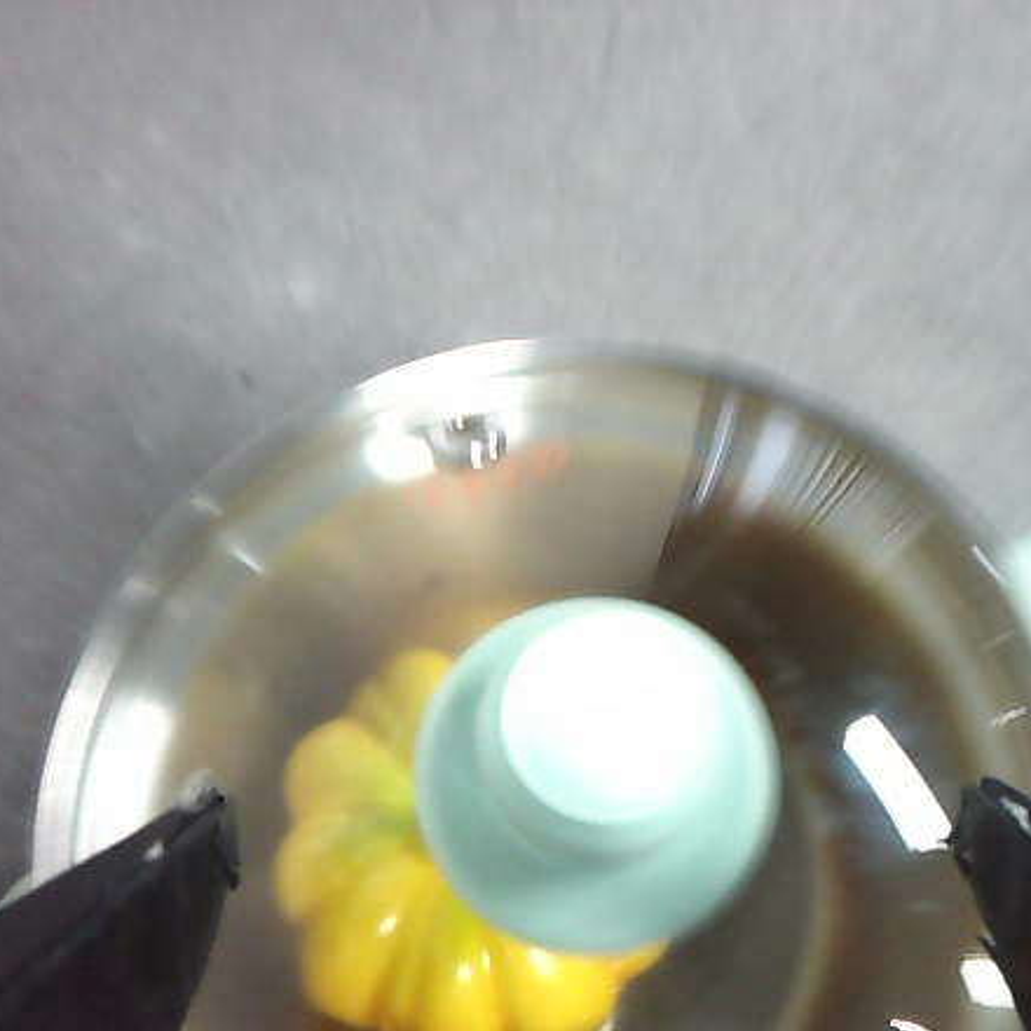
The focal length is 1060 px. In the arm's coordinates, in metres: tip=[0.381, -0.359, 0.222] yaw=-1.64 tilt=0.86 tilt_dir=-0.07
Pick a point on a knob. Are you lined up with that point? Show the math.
Knob: pixel (596, 774)
Spot straight below the gripper: (609, 826)
Offset right in the image ≈ -0.001 m
Offset up in the image ≈ 0.006 m
Image right, in the arm's axes = (cos(yaw), sin(yaw)) = (cos(-1.64), sin(-1.64)) = (-0.069, -0.998)
Image up, in the arm's axes = (-sin(yaw), cos(yaw)) = (0.998, -0.069)
Move = offset right × image right + offset up × image up = -0.001 × (-0.069, -0.998) + 0.006 × (0.998, -0.069) = (0.006, 0.001) m
Target = tip + move = (0.381, -0.359) + (0.006, 0.001) = (0.387, -0.358) m
Length of the move = √(0.006² + 0.001²) = 0.006 m
Lined up (within 0.02 m)? 0.006 < 0.02, so yes
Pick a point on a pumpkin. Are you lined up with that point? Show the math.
Pumpkin: pixel (385, 938)
Spot straight below the gripper: (609, 826)
Offset right in the image ≈ -0.039 m
Offset up in the image ≈ -0.001 m
Image right, in the arm's axes = (cos(yaw), sin(yaw)) = (cos(-1.64), sin(-1.64)) = (-0.069, -0.998)
Image up, in the arm's axes = (-sin(yaw), cos(yaw)) = (0.998, -0.069)
Move = offset right × image right + offset up × image up = -0.039 × (-0.069, -0.998) + (-0.001) × (0.998, -0.069) = (0.002, 0.039) m
Target = tip + move = (0.381, -0.359) + (0.002, 0.039) = (0.383, -0.320) m
Length of the move = √(0.002² + 0.039²) = 0.039 m
Lined up (within 0.02 m)? 0.039 ≥ 0.02, so no
